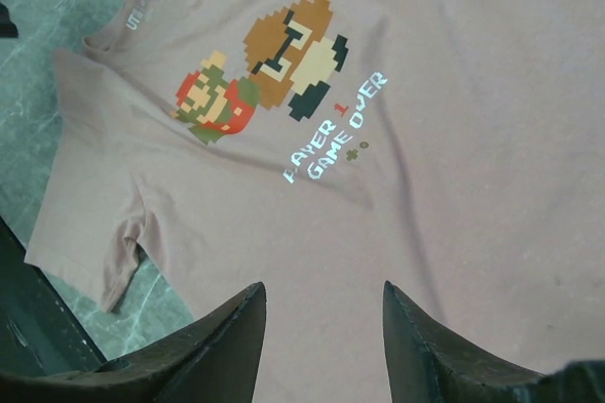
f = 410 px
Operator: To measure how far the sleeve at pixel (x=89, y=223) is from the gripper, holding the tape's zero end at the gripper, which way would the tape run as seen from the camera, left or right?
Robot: left
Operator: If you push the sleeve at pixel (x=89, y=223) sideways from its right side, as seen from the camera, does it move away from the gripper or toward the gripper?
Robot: away from the gripper
